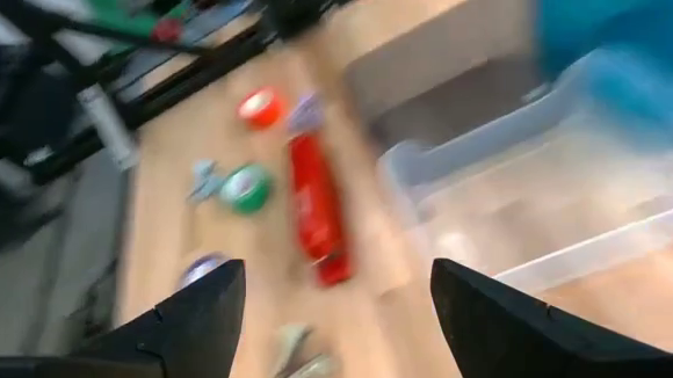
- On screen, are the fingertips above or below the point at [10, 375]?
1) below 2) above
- 2)
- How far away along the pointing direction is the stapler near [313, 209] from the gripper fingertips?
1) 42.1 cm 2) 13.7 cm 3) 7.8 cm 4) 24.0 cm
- 4)
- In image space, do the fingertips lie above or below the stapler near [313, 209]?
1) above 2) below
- 2)
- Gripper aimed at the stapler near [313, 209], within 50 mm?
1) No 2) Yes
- 1)
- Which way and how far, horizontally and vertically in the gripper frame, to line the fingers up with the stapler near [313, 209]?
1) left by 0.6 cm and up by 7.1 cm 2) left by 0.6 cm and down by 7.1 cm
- 2)
